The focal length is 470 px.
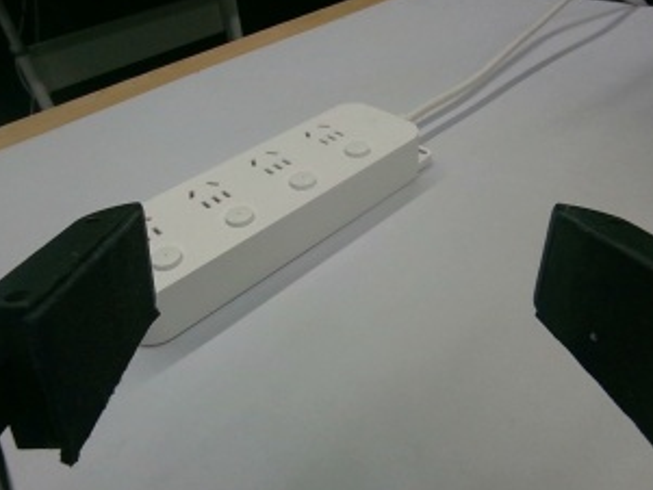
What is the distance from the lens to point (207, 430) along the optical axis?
0.613 ft

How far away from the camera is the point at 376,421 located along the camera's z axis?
185 mm

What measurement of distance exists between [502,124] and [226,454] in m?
0.291

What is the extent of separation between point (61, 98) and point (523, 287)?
1824mm

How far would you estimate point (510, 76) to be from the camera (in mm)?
406

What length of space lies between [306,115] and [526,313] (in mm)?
238

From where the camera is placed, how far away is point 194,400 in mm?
197

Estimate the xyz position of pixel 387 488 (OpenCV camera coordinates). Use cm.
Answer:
(2.1, 8.7, 16.6)

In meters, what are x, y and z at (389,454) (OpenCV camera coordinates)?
(0.023, 0.078, 0.175)

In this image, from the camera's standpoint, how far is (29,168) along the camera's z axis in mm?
356

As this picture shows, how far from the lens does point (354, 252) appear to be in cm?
25.8

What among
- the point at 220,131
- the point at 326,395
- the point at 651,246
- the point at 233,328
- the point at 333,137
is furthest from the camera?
the point at 220,131

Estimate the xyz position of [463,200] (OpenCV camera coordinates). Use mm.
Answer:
(81, -27, 284)

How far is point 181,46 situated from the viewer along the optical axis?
1730 millimetres

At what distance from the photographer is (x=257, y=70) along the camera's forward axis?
1.516 feet

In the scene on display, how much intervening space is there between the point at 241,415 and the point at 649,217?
238 mm

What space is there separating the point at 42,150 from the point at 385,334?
326mm

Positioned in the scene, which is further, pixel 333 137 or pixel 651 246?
pixel 333 137

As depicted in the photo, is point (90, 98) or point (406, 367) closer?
point (406, 367)

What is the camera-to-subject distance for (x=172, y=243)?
22.8cm

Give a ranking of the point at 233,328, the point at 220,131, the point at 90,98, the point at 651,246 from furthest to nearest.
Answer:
the point at 90,98
the point at 220,131
the point at 233,328
the point at 651,246

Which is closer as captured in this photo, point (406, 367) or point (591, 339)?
point (591, 339)

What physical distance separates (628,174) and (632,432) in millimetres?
177
